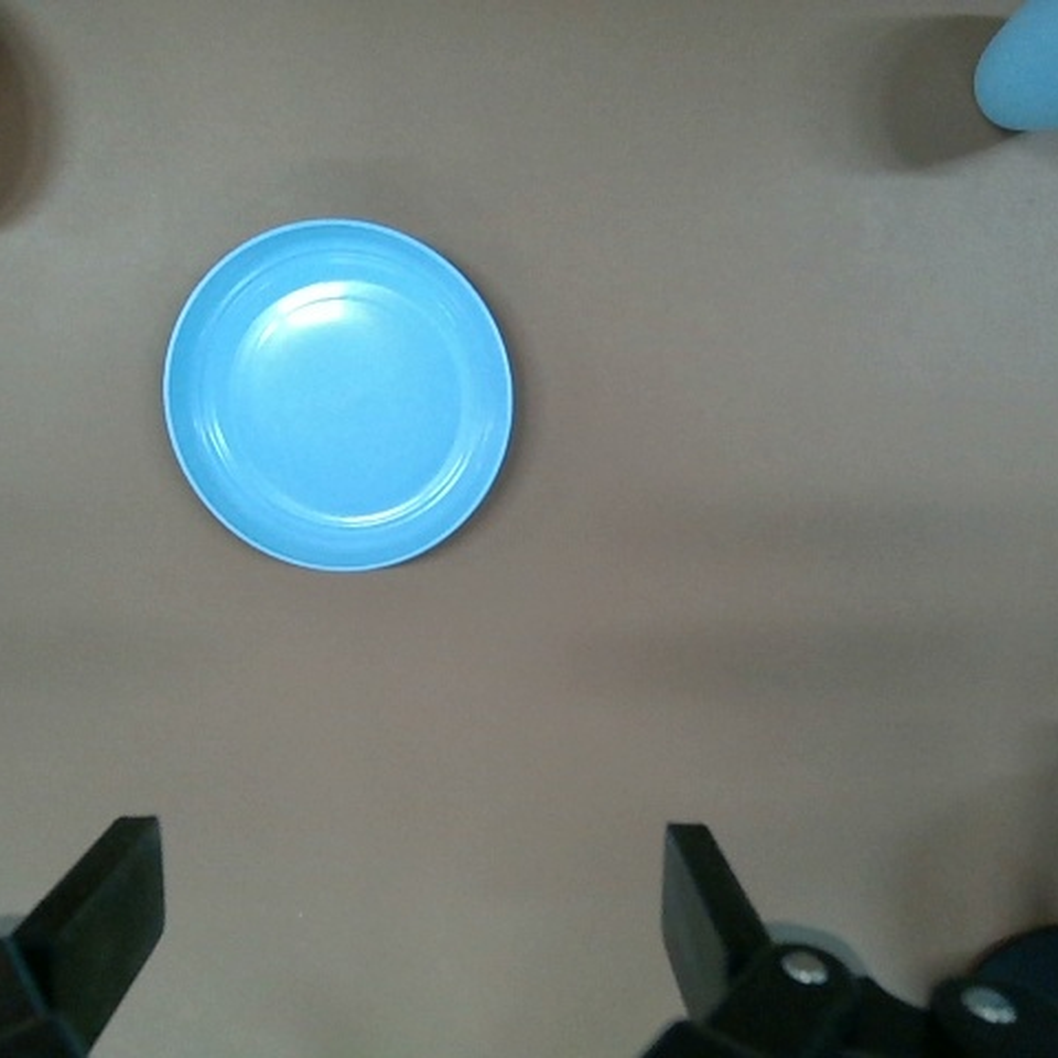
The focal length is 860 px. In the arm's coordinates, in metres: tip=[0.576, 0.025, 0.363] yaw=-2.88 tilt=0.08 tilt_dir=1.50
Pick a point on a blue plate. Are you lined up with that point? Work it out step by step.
Blue plate: pixel (336, 380)
Going straight down, the gripper lands at: (469, 519)
Offset right in the image ≈ -0.077 m
Offset up in the image ≈ 0.081 m
Image right, in the arm's axes = (cos(yaw), sin(yaw)) = (cos(-2.88), sin(-2.88)) = (-0.966, -0.259)
Image up, in the arm's axes = (-sin(yaw), cos(yaw)) = (0.259, -0.966)
Move = offset right × image right + offset up × image up = -0.077 × (-0.966, -0.259) + 0.081 × (0.259, -0.966) = (0.095, -0.058) m
Target = tip + move = (0.576, 0.025) + (0.095, -0.058) = (0.671, -0.033) m
Length of the move = √(0.095² + (-0.058)²) = 0.111 m
Lined up (within 0.02 m)? 0.111 ≥ 0.02, so no
